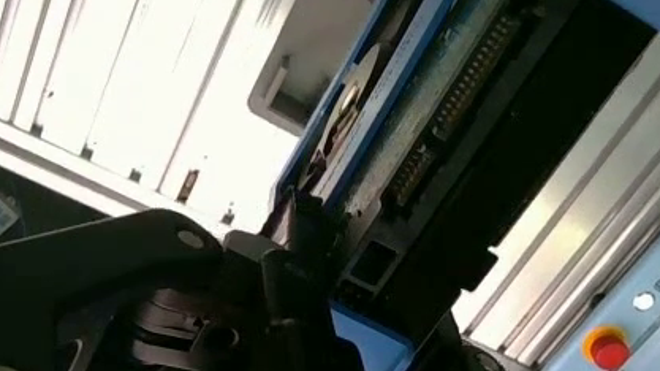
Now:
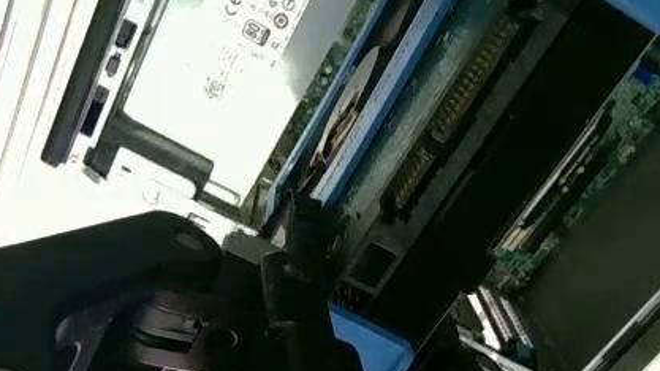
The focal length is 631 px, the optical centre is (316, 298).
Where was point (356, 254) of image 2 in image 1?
moved
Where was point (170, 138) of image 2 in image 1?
out of view
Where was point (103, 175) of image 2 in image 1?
out of view
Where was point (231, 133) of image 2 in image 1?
out of view
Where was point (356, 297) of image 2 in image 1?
moved
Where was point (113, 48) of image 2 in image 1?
out of view
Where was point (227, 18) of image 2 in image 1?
out of view
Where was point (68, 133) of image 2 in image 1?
out of view
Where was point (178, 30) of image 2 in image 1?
out of view
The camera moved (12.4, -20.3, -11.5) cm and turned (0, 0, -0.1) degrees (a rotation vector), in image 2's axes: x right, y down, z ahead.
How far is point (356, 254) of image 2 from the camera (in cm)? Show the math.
In image 1: it moved, so can't triangulate
Depth by eye ≈ 12.4 cm
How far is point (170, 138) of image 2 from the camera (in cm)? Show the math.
In image 1: out of view, so can't triangulate
Depth by eye ≈ 32.2 cm
